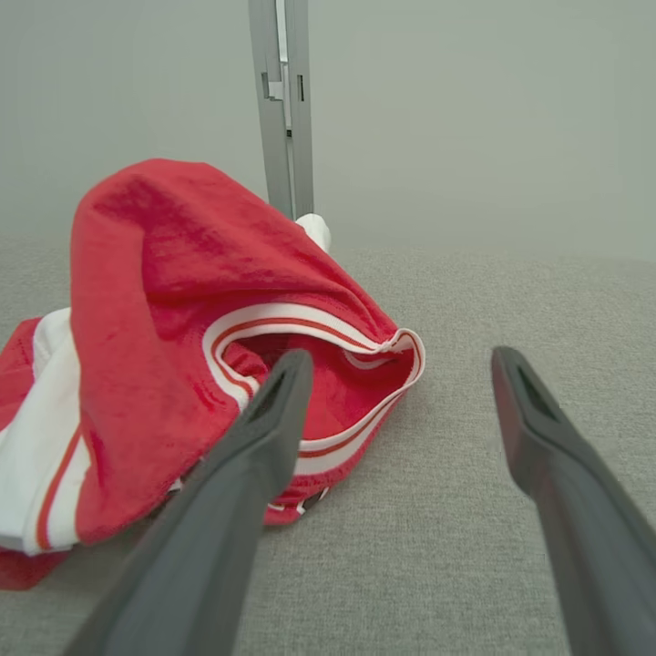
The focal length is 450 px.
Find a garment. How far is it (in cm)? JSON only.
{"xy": [118, 388], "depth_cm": 14.9}
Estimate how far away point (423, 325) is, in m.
0.332
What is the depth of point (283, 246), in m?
0.221
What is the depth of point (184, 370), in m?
0.182
